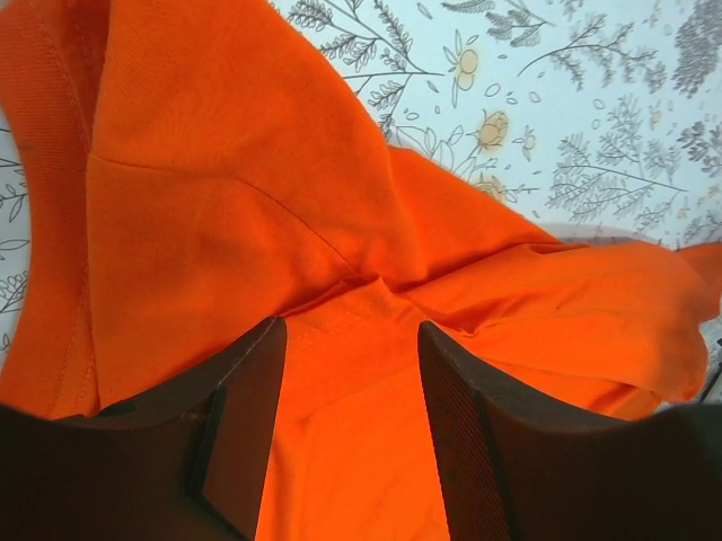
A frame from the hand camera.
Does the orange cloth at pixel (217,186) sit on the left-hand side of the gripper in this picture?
yes
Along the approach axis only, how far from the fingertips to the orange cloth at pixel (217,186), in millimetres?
50
